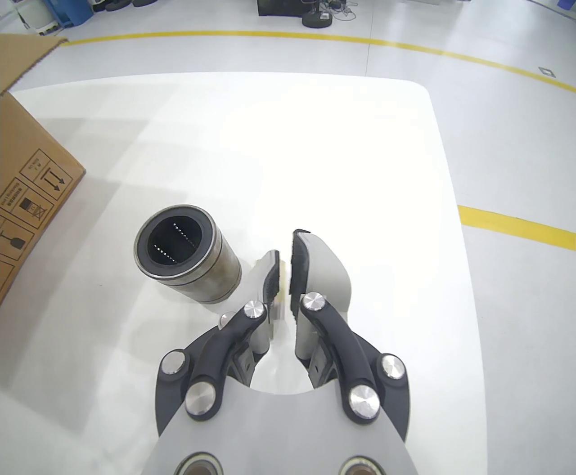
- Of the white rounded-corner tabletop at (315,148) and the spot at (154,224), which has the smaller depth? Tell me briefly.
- The nearer one is the spot at (154,224).
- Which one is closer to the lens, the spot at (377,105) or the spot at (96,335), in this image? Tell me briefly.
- That would be the spot at (96,335).
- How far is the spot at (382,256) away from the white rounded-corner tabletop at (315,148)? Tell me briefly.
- Straight line: 14.6 centimetres.
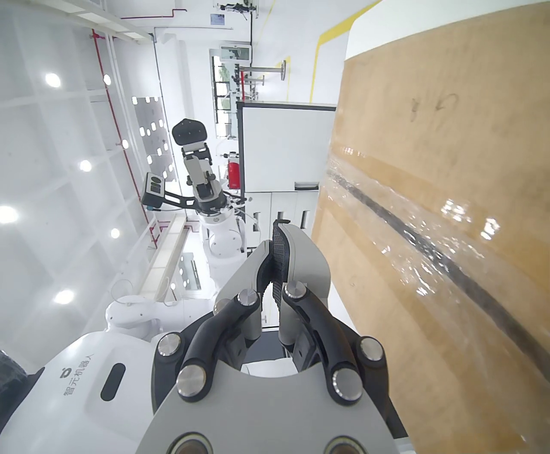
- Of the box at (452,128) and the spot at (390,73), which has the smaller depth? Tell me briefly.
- The nearer one is the box at (452,128).
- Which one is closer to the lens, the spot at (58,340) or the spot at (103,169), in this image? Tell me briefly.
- That would be the spot at (58,340).
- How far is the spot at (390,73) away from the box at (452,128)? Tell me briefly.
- Straight line: 8.2 centimetres.
